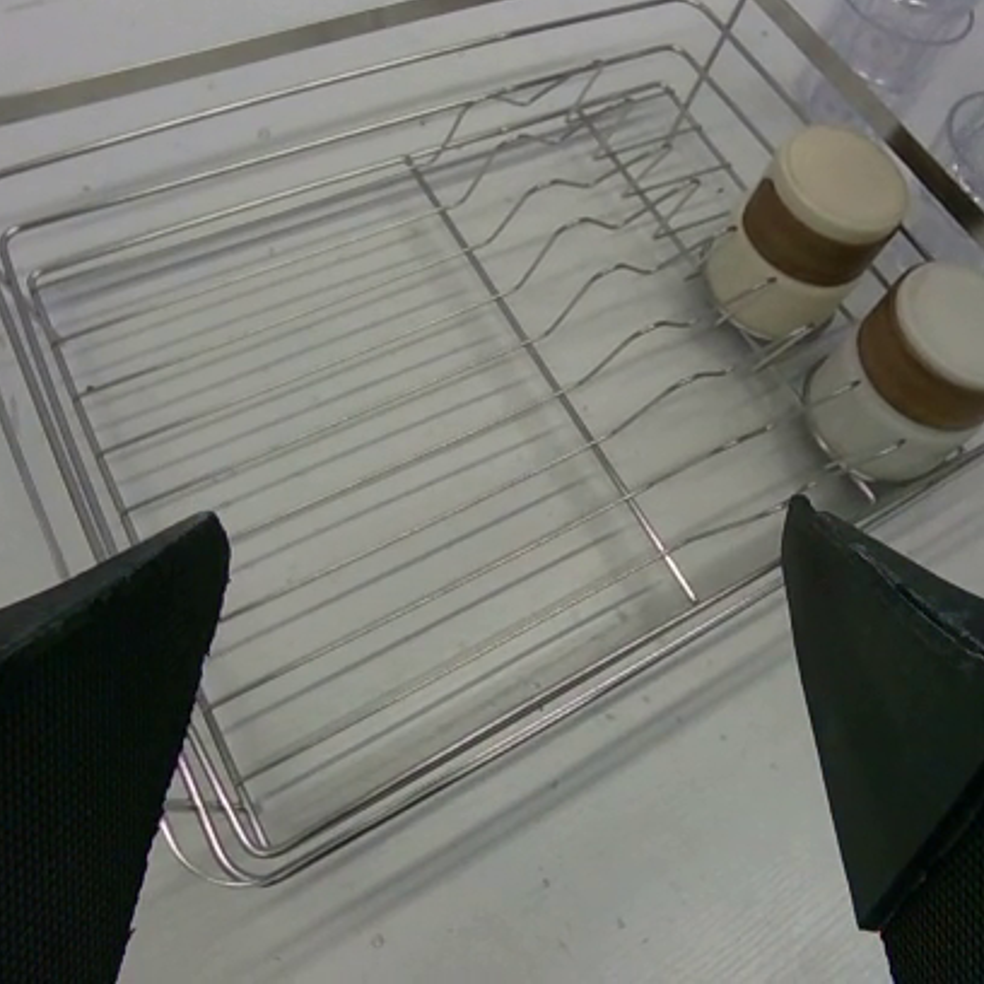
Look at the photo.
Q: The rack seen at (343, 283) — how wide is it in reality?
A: The rack seen at (343, 283) is approximately 42.9 centimetres in width.
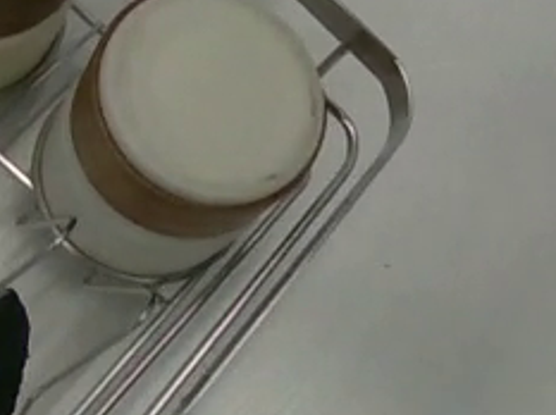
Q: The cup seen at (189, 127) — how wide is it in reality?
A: The cup seen at (189, 127) is approximately 6.3 centimetres in width.
